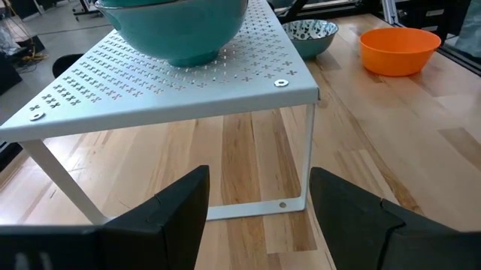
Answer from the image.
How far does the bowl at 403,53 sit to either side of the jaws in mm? right: 234mm
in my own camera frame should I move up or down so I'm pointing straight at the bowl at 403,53 up
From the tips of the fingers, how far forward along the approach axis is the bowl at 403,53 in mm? about 294mm
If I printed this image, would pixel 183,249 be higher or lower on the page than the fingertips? lower
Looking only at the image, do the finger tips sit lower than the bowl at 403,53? yes
